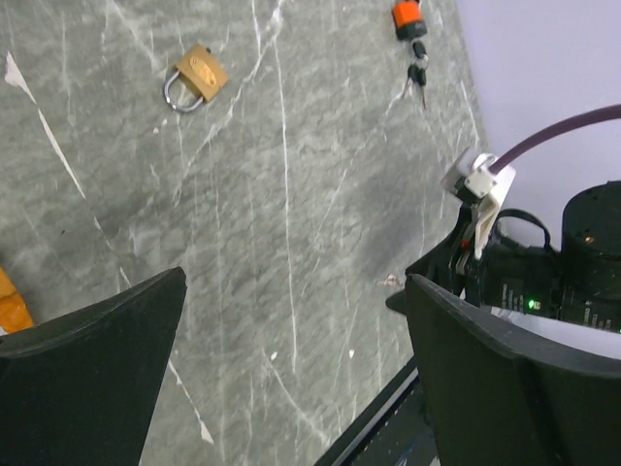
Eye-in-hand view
Operator: depth check: the orange-red padlock at <408, 16> beyond point <182, 168>? Yes or no?
Robot: yes
Operator: Which object lies further away from the lens, point <216, 144> or point <57, 357>?
Robot: point <216, 144>
Operator: In this picture, how far from the camera is the brass padlock at <195, 78>?
Robot: 30.8 centimeters
Operator: Which is more close to camera, point <99, 111> or point <459, 46>?
Robot: point <99, 111>
Operator: Can you tell how far point <137, 425> is from the camera?
Robot: 11.0 centimeters
Operator: the depth at point <491, 439>?
Robot: 7.8 centimeters
Operator: Please compute the straight-line distance between point <137, 425> and the orange-red padlock at <408, 16>.
Robot: 52.8 centimeters
Operator: Q: distance between the brass padlock at <195, 78> and point <491, 439>?
Robot: 31.4 centimeters
